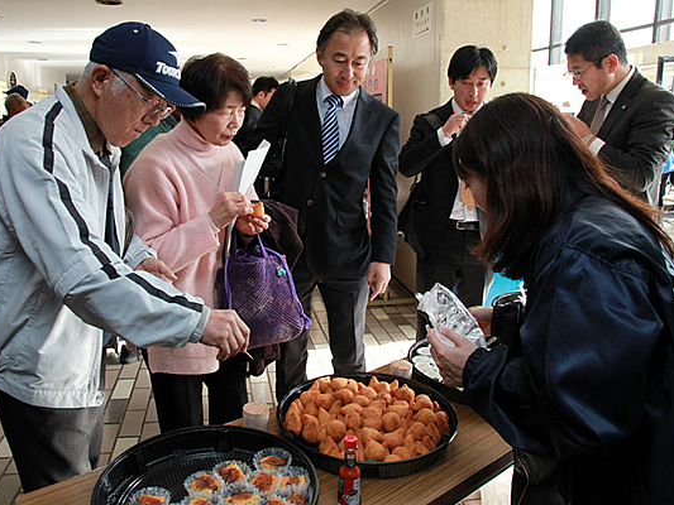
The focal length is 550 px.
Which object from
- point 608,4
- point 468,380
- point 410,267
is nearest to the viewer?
point 468,380

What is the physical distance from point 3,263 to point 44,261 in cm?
17

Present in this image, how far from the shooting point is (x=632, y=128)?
8.52 ft

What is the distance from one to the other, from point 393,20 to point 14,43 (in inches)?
323

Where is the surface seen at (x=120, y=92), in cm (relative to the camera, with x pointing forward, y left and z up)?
(127, 51, 38)

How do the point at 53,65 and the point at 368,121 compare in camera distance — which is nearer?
the point at 368,121

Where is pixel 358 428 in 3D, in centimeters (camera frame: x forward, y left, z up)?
(142, -6, -46)

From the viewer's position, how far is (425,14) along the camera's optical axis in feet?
14.5

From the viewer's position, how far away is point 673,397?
97 centimetres

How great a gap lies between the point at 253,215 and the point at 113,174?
492 millimetres

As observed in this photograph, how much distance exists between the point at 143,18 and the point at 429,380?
746 cm

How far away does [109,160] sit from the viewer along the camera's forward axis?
4.73 feet

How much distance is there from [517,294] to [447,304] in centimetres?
28

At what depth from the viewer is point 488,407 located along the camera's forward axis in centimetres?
112

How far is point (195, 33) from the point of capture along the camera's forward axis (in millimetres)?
8964

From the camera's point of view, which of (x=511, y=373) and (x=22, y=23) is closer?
(x=511, y=373)

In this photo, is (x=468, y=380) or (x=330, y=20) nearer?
(x=468, y=380)

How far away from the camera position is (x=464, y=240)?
270 cm

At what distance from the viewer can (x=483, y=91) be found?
2.71 m

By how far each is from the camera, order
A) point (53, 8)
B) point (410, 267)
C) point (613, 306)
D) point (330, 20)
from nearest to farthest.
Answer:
point (613, 306)
point (330, 20)
point (410, 267)
point (53, 8)

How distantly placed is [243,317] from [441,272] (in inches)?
50.7

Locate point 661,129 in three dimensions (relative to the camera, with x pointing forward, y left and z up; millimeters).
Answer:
(2515, -1474, 559)

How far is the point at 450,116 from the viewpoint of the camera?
2.64 m
